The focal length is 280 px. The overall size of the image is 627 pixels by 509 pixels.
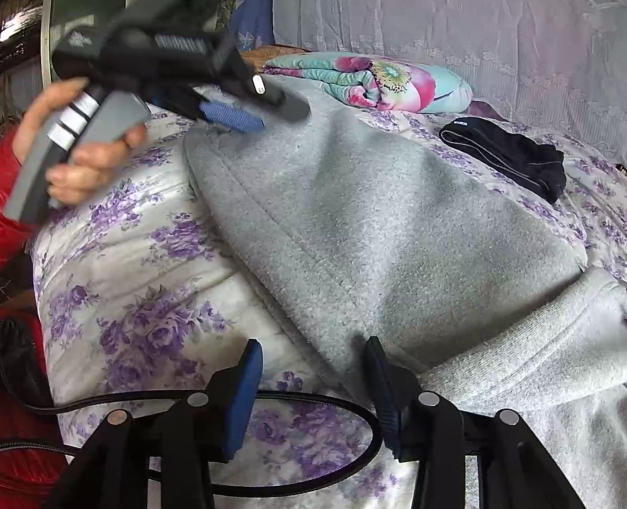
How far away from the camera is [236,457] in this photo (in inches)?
3.11

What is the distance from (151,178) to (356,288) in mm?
213

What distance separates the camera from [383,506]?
0.218 feet

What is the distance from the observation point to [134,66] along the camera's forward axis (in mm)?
104

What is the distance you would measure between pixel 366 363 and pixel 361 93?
1.722 ft

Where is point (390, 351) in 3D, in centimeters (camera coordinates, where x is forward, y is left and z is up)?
(11.8, -3.4, -4.3)

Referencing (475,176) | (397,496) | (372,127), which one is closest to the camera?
(397,496)

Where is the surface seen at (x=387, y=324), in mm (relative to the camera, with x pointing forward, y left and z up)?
(128, -35, -33)

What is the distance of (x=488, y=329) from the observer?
118mm

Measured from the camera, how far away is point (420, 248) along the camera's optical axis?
0.163 m

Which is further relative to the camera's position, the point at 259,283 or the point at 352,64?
the point at 352,64

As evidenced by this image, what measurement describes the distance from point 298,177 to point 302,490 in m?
0.192

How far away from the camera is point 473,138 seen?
406mm

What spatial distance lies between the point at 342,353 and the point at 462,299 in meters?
0.073

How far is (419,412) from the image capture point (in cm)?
6.8

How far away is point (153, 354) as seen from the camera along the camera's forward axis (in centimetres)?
11.0

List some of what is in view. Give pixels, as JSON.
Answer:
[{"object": "black cable", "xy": [312, 481]}]
